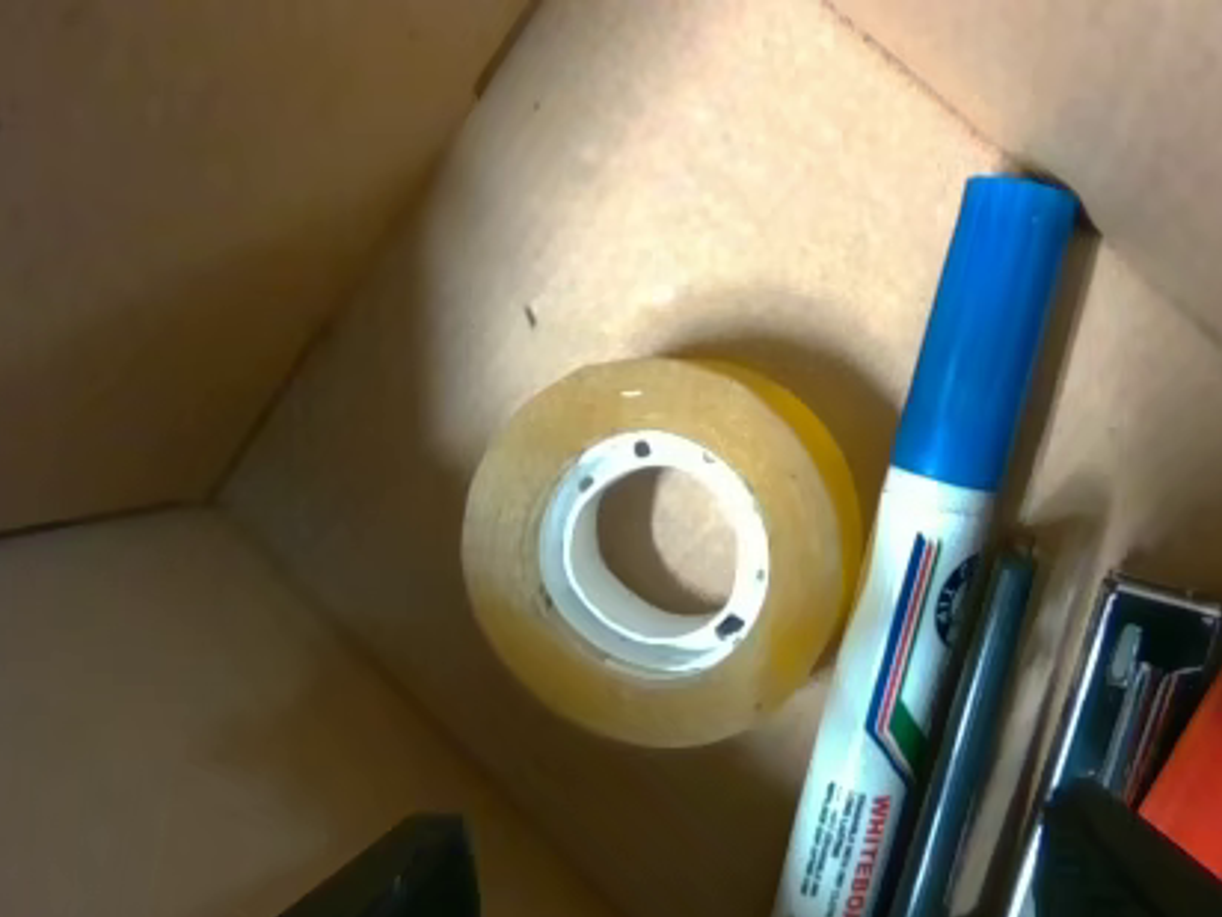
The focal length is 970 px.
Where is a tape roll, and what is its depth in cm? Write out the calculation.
Location: (665, 678)
Edge pixels: (464, 553), (858, 553)
Apparent size = 858 - 464 = 394 px
Physical size ≈ 5.8 cm
Distance = focal length × physical size / apparent size = 970 × 5.8 / 394 = 14.3 cm
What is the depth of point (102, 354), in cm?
13.1
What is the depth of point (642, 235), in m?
0.146
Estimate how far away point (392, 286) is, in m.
0.159
